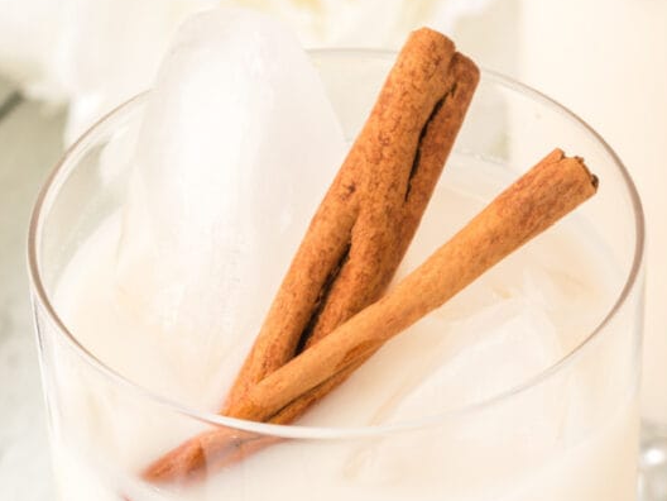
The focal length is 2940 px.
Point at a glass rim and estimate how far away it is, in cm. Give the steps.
Position in the image: (327, 432)
Edge pixels: (32, 281), (638, 276)
Size in the image = sqrt((638 - 32)^2 + (281 - 276)^2) = 606 px
True size: about 7.5 cm
Distance from the camera = focal length * true size / size in the image = 2940 * 7.5 / 606 = 36.4 cm
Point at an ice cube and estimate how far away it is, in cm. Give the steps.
Position in the image: (225, 187)
Edge pixels: (190, 397), (255, 13)
Size in the image = sqrt((255 - 190)^2 + (397 - 13)^2) = 389 px
True size: about 5.0 cm
Distance from the camera = focal length * true size / size in the image = 2940 * 5.0 / 389 = 37.8 cm
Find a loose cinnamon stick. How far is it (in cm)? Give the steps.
Position in the image: (393, 310)
Edge pixels: (148, 477), (584, 166)
Size in the image = sqrt((584 - 148)^2 + (477 - 166)^2) = 536 px
True size: about 6.4 cm
Distance from the camera = focal length * true size / size in the image = 2940 * 6.4 / 536 = 35.1 cm
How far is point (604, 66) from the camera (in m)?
0.510
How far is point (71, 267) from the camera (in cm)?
39.1
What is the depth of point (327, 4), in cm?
55.0
